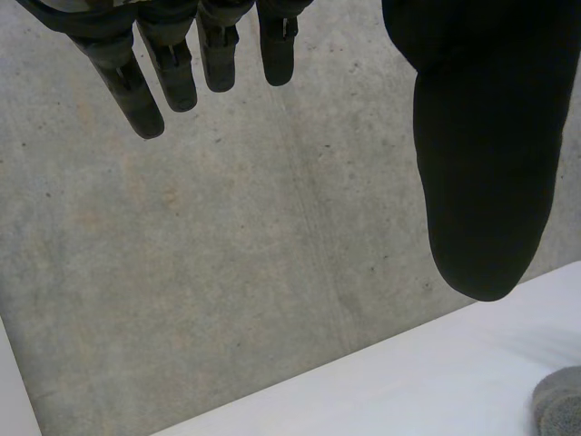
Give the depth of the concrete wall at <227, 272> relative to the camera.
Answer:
Roughly 0.685 meters
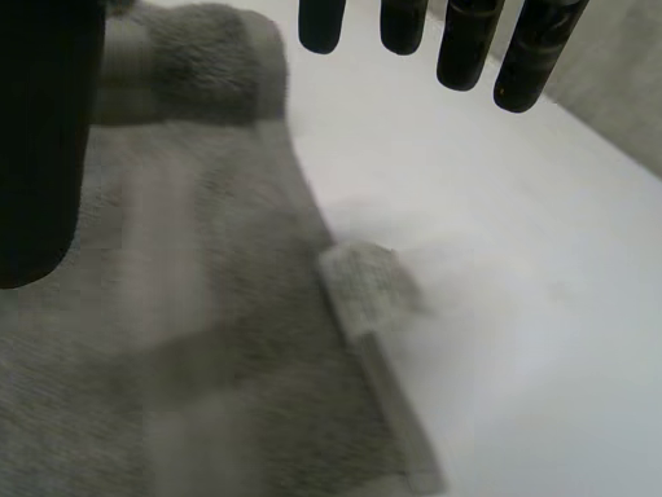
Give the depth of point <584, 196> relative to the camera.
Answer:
Roughly 0.487 meters
